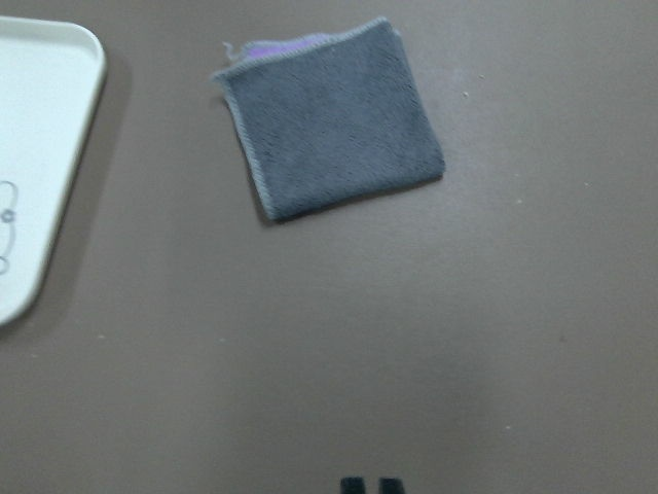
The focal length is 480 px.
1. Are the camera and pixel 157,54 separated by more than 7 inches? (Y/N)
Y
2. Are the camera and pixel 193,439 separated by more than 20 inches? (Y/N)
N
3. Are the camera and pixel 308,327 separated by more than 5 inches? (Y/N)
Y
4. Are the camera and pixel 402,224 separated by more than 7 inches? (Y/N)
Y
5. Are the camera and pixel 115,327 separated by more than 8 inches? (Y/N)
Y
6. Are the camera and pixel 465,230 separated by more than 6 inches? (Y/N)
Y
7. Distance of pixel 349,70 from the lens? [inches]
12.8 inches
8. distance pixel 308,327 and pixel 402,224
[inches]
3.5 inches
